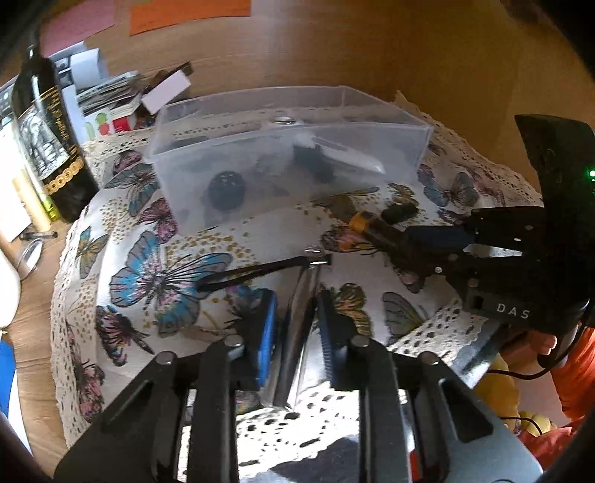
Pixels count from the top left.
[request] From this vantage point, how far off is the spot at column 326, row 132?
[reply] Around 14.8 cm.
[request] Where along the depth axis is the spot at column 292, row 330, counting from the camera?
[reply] Around 10.8 cm.
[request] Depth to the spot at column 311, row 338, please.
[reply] Around 11.9 cm.
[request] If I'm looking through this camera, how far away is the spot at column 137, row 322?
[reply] Around 11.3 cm.
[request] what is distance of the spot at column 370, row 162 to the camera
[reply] Around 19.2 cm.
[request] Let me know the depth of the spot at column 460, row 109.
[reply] Around 28.2 cm.
